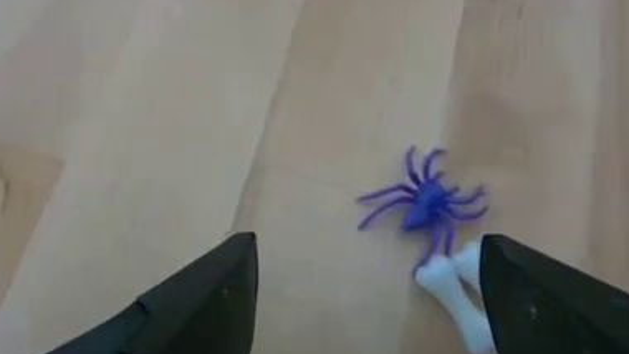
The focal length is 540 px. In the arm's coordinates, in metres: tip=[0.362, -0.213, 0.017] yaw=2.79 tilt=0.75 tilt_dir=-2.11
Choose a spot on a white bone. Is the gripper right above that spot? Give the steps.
White bone: pixel (457, 300)
Going straight down, the gripper lands at: (350, 276)
Offset right in the picture: about 0.026 m
Offset up in the picture: about -0.005 m
Picture right, in the arm's axes = (cos(yaw), sin(yaw)) = (cos(2.79), sin(2.79)) = (-0.939, 0.344)
Picture up, in the arm's axes = (-sin(yaw), cos(yaw)) = (-0.344, -0.939)
Move = offset right * picture right + offset up * picture up = 0.026 * (-0.939, 0.344) + (-0.005) * (-0.344, -0.939) = (-0.023, 0.014) m
Target = tip + move = (0.362, -0.213) + (-0.023, 0.014) = (0.339, -0.199) m
Length of the move = sqrt((-0.023)^2 + 0.014^2) = 0.027 m
Lined up (within 0.02 m)? 0.027 >= 0.02, so no
